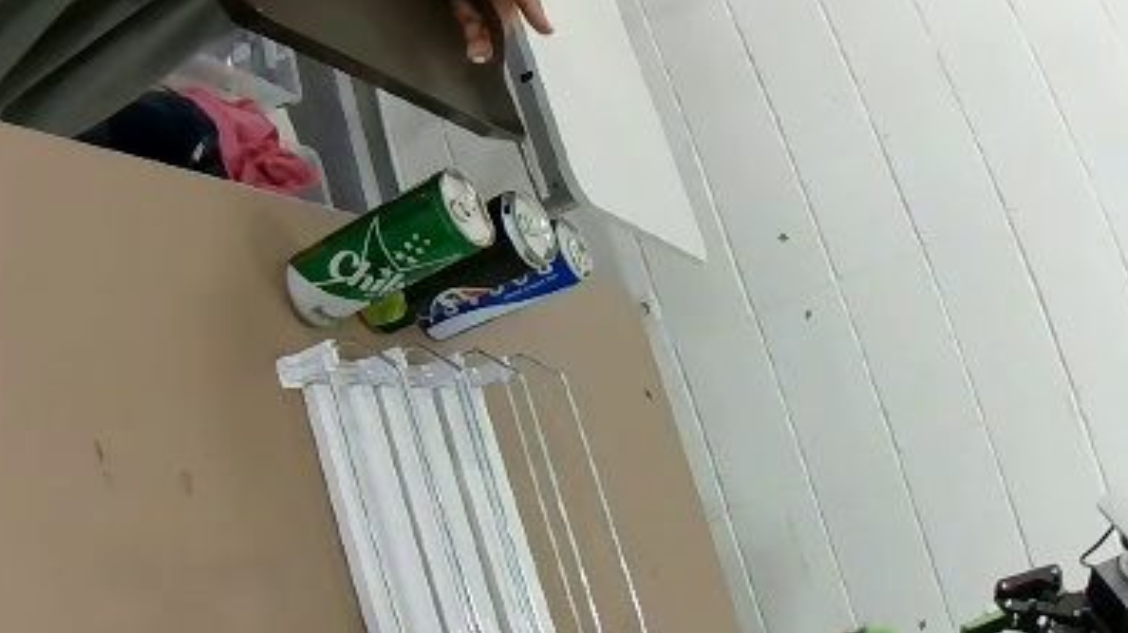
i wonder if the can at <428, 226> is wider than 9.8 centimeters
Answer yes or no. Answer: no
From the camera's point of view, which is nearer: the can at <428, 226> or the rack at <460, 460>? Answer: can
